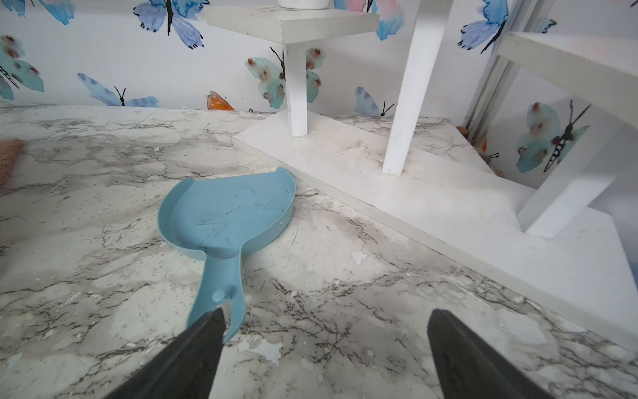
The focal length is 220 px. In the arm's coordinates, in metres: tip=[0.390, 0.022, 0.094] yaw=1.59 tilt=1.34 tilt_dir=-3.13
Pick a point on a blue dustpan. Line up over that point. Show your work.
Blue dustpan: at (227, 213)
Where the gripper would land: (317, 383)
Offset right in the picture ≈ -0.104 m
Offset up in the picture ≈ 0.140 m
Picture right, in the arm's axes = (cos(yaw), sin(yaw)) = (cos(1.59), sin(1.59)) = (-0.019, 1.000)
Picture up, in the arm's axes = (-sin(yaw), cos(yaw)) = (-1.000, -0.019)
Move = offset right · picture right + offset up · picture up = -0.104 · (-0.019, 1.000) + 0.140 · (-1.000, -0.019) = (-0.138, -0.107) m
Goal = tip + move = (0.390, 0.022) + (-0.138, -0.107) = (0.252, -0.085) m
Distance to move = √((-0.138)² + (-0.107)²) = 0.175 m
Lined up already (within 0.02 m)? 0.175 ≥ 0.02, so no
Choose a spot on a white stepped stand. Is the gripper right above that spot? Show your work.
White stepped stand: at (431, 207)
Where the gripper would land: (317, 383)
Offset right in the picture ≈ 0.126 m
Offset up in the picture ≈ 0.150 m
Picture right, in the arm's axes = (cos(yaw), sin(yaw)) = (cos(1.59), sin(1.59)) = (-0.019, 1.000)
Picture up, in the arm's axes = (-sin(yaw), cos(yaw)) = (-1.000, -0.019)
Move = offset right · picture right + offset up · picture up = 0.126 · (-0.019, 1.000) + 0.150 · (-1.000, -0.019) = (-0.152, 0.123) m
Goal = tip + move = (0.390, 0.022) + (-0.152, 0.123) = (0.238, 0.145) m
Distance to move = √((-0.152)² + 0.123²) = 0.196 m
Lined up (within 0.02 m)? 0.196 ≥ 0.02, so no
